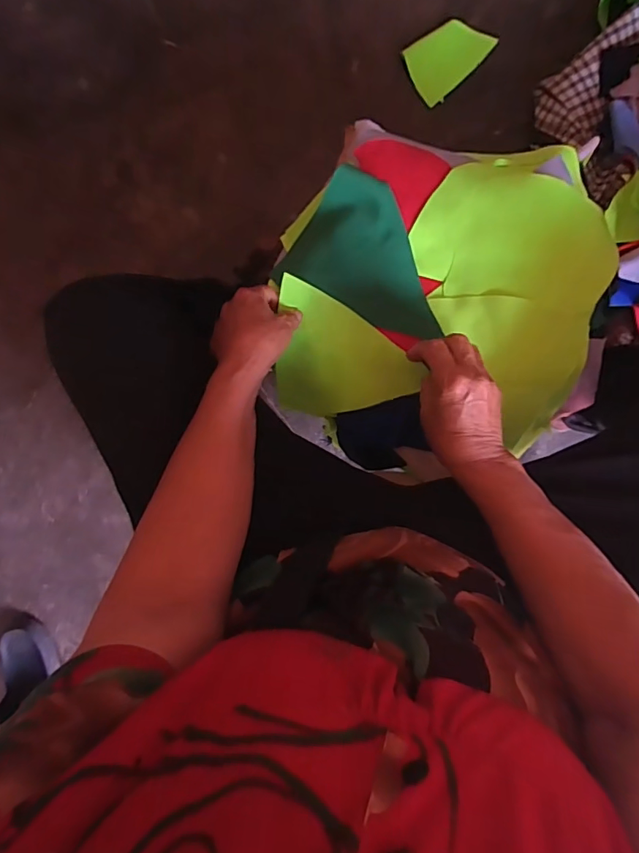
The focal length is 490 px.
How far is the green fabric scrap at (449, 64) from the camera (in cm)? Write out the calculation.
Opposite edges: (426, 105), (496, 37)
True span ≈ 16.0 cm
Apparent span = √((496 − 426)² + (105 − 37)²) = 98 px
Depth = focal length × true span ÷ apparent span = 490 × 16.0 ÷ 98 = 80.0 cm
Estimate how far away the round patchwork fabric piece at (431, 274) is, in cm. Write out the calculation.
Opposite edges: (402, 137), (402, 483)
True span ≈ 37.0 cm
Apparent span = 483 − 137 = 346 px
Depth = focal length × true span ÷ apparent span = 490 × 37.0 ÷ 346 = 52.4 cm
